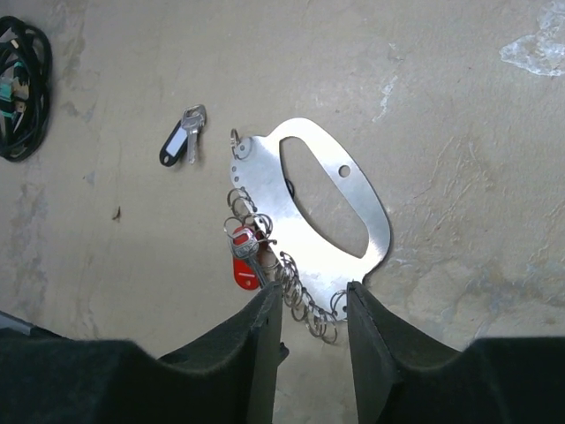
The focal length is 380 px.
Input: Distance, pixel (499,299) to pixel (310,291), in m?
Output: about 0.117 m
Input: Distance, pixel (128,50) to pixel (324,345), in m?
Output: about 0.342 m
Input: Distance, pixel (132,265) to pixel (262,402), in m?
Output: about 0.319 m
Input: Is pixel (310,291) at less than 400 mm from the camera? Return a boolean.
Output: true
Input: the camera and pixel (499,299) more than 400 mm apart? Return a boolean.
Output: false
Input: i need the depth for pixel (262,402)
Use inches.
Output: about 3.8 in
